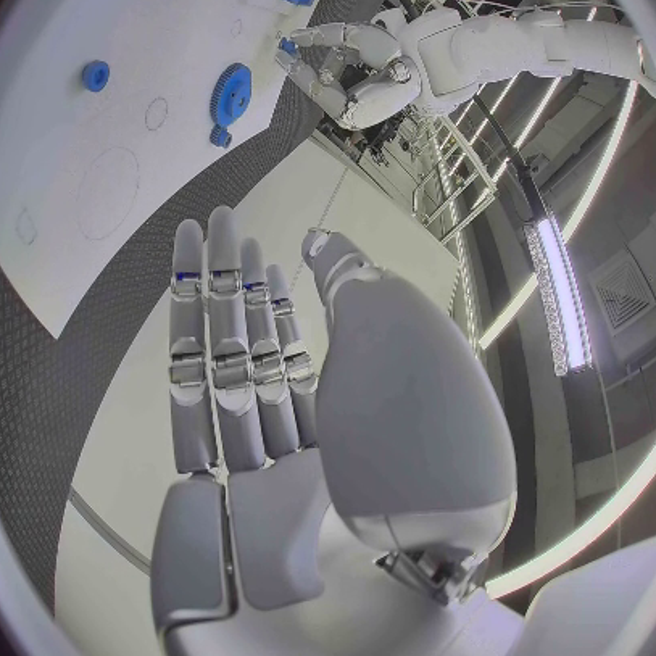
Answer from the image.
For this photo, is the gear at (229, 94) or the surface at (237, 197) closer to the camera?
gear at (229, 94)

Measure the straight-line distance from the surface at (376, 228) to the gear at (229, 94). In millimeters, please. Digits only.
1052

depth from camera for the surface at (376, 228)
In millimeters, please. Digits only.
1109

